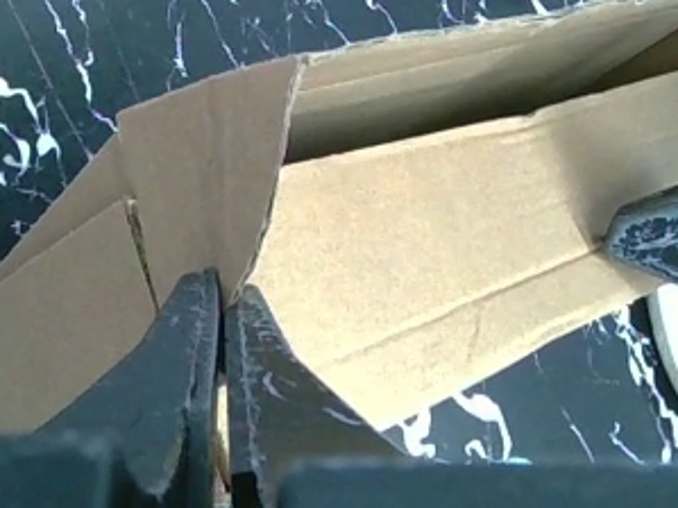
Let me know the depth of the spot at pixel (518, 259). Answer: ~0.226 m
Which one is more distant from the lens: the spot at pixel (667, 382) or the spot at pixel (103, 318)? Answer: The spot at pixel (667, 382)
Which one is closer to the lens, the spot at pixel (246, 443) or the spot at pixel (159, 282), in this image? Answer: The spot at pixel (246, 443)
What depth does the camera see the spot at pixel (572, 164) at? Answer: ~0.251 m
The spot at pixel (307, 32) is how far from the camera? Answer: ~0.447 m
